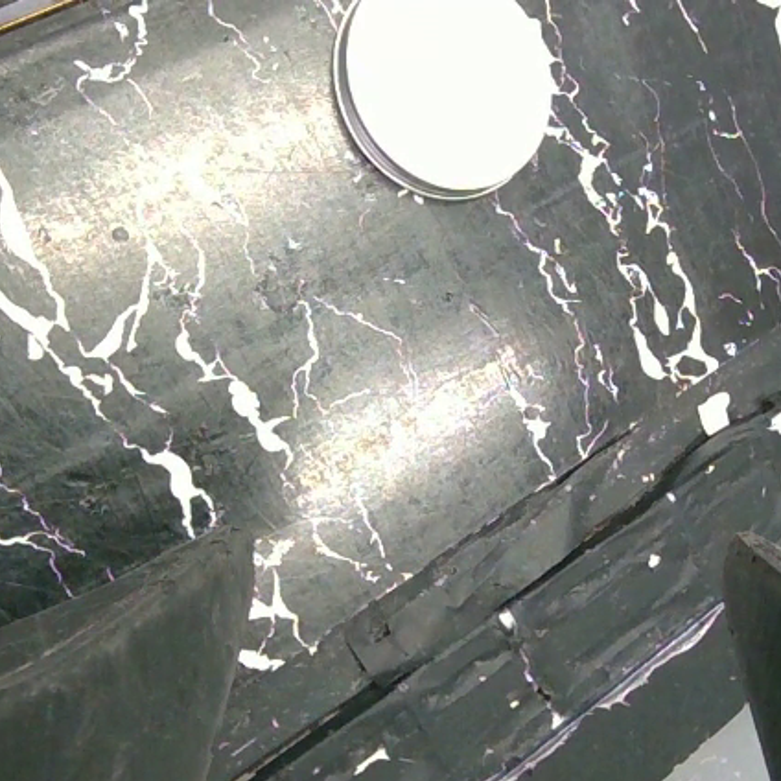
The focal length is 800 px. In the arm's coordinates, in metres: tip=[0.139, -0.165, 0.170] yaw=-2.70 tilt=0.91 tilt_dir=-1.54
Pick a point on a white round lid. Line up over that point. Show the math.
White round lid: at (444, 65)
Where the gripper would land: (292, 474)
Offset right in the image ≈ 0.054 m
Offset up in the image ≈ 0.149 m
Image right, in the arm's axes = (cos(yaw), sin(yaw)) = (cos(-2.70), sin(-2.70)) = (-0.904, -0.427)
Image up, in the arm's axes = (-sin(yaw), cos(yaw)) = (0.427, -0.904)
Move = offset right · image right + offset up · image up = 0.054 · (-0.904, -0.427) + 0.149 · (0.427, -0.904) = (0.015, -0.158) m
Goal = tip + move = (0.139, -0.165) + (0.015, -0.158) = (0.154, -0.323) m
Distance to move = √(0.015² + (-0.158)²) = 0.159 m
Already lined up (within 0.02 m)? 0.159 ≥ 0.02, so no
